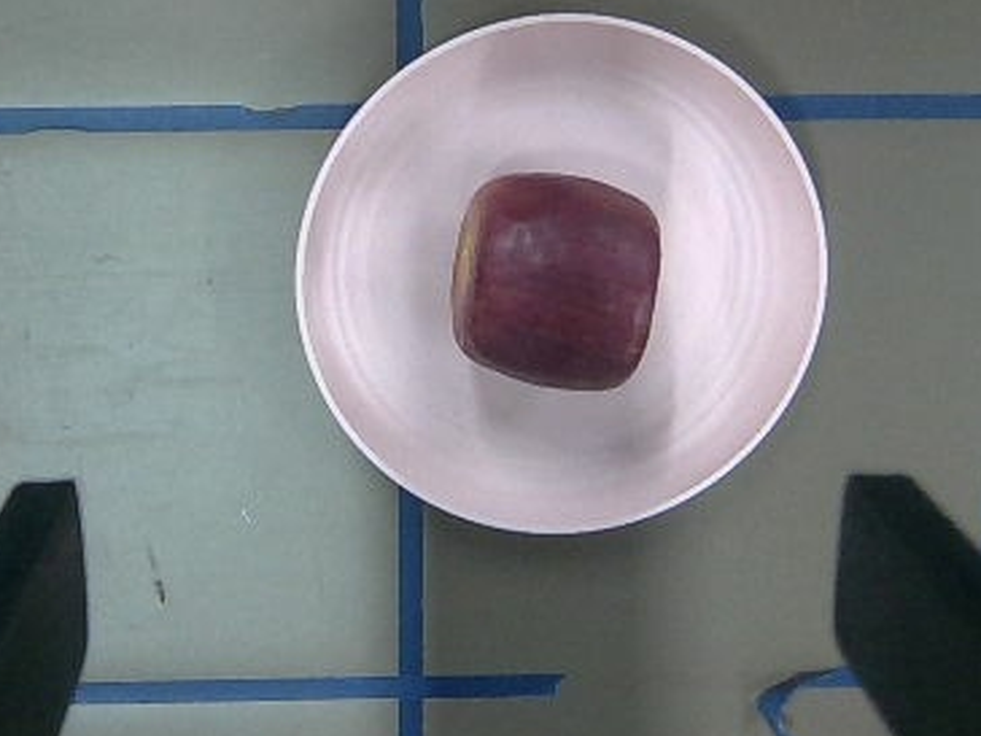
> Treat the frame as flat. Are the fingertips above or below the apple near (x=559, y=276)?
Below
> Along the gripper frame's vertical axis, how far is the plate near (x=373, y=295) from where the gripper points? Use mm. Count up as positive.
-63
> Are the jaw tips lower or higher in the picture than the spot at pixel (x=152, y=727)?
Higher
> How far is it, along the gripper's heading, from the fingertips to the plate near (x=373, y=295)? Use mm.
322
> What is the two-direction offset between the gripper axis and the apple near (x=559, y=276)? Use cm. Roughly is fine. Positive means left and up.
[-5, -4]
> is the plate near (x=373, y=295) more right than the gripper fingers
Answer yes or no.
No
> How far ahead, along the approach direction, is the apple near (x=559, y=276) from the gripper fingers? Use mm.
252
